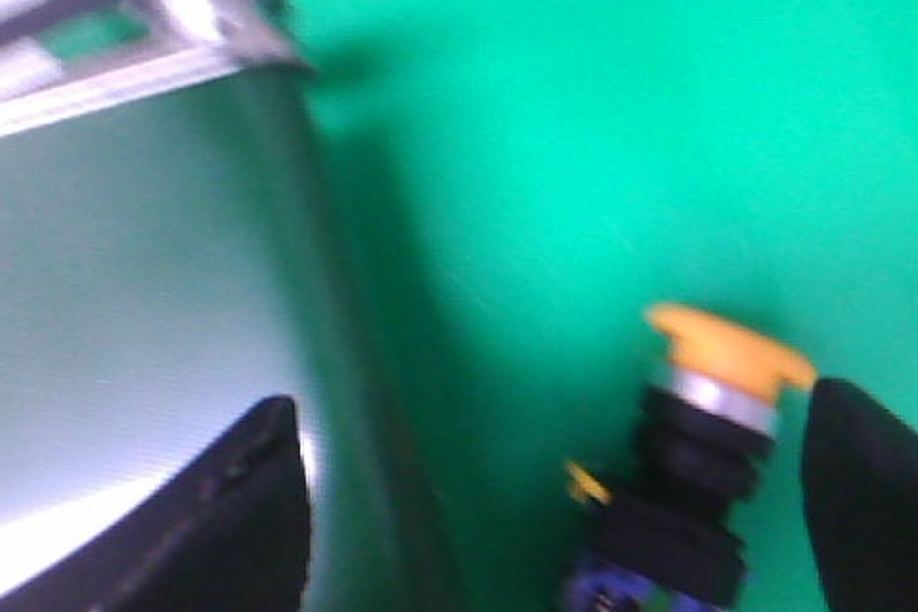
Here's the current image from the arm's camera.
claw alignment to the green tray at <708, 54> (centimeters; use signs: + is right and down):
(+3.7, -2.2)
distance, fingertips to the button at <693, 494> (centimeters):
8.4
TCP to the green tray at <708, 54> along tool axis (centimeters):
14.4
